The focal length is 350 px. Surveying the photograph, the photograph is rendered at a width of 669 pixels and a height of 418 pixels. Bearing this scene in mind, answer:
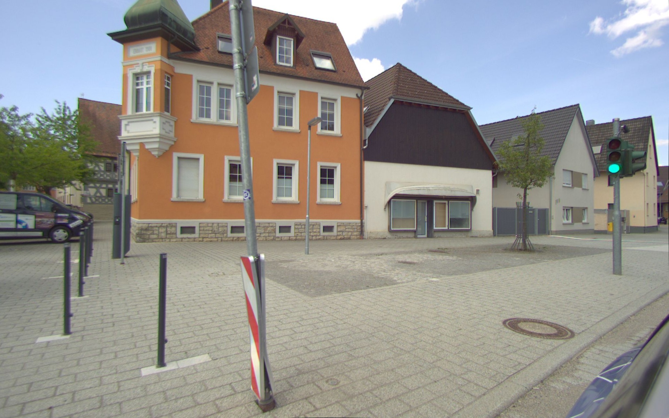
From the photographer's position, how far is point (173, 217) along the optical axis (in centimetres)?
1472

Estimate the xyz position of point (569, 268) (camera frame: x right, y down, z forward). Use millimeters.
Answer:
(5989, 1517, 8633)

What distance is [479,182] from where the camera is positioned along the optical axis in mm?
20794

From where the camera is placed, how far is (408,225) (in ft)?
62.0

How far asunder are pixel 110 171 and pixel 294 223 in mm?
35057

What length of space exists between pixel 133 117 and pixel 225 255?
8.21 m

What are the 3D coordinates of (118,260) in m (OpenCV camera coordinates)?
(-5.75, 1.45, 9.40)

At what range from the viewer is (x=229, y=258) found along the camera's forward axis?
982 centimetres

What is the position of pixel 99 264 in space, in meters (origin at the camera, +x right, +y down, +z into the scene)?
(-5.87, 1.45, 8.81)

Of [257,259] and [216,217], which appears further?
[216,217]

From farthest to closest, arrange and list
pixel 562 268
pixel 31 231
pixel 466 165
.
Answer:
pixel 466 165 → pixel 31 231 → pixel 562 268

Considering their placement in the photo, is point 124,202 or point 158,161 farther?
point 158,161

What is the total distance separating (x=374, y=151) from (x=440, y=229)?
5719 millimetres

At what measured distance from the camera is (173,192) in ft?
48.4

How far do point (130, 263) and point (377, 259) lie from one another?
6.57m

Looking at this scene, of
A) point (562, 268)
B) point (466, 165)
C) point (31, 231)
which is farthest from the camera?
point (466, 165)

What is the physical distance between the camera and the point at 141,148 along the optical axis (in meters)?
14.3

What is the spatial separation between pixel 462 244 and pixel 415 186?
4.65 m

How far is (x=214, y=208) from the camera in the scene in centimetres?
1537

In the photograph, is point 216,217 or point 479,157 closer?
point 216,217

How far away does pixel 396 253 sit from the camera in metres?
11.3

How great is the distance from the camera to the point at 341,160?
1754 centimetres

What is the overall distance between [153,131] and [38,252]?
5.69 m
